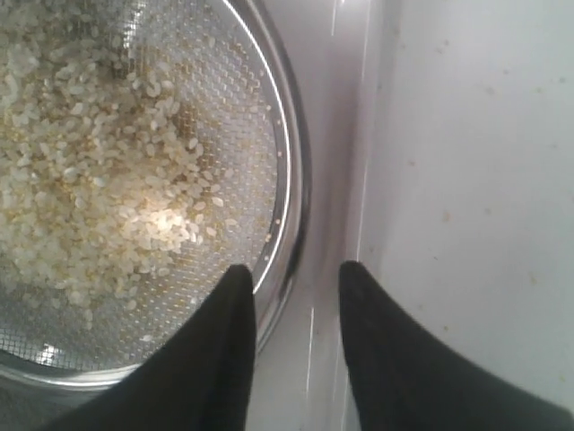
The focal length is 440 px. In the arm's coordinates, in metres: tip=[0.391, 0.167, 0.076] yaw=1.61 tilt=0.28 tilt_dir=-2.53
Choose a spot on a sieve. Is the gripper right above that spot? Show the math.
Sieve: at (234, 83)
Where the gripper would land: (305, 257)
Error right in the image ~ -0.029 m
Error up in the image ~ 0.069 m
Image right, in the arm's axes = (cos(yaw), sin(yaw)) = (cos(1.61), sin(1.61)) = (-0.039, 0.999)
Image up, in the arm's axes = (-sin(yaw), cos(yaw)) = (-0.999, -0.039)
Move = error right * image right + error up * image up = -0.029 * (-0.039, 0.999) + 0.069 * (-0.999, -0.039) = (-0.068, -0.032) m
New position = tip + move = (0.391, 0.167) + (-0.068, -0.032) = (0.323, 0.135) m
Distance to move = sqrt((-0.068)**2 + (-0.032)**2) = 0.075 m
Lined up (within 0.02 m)? 0.075 >= 0.02, so no
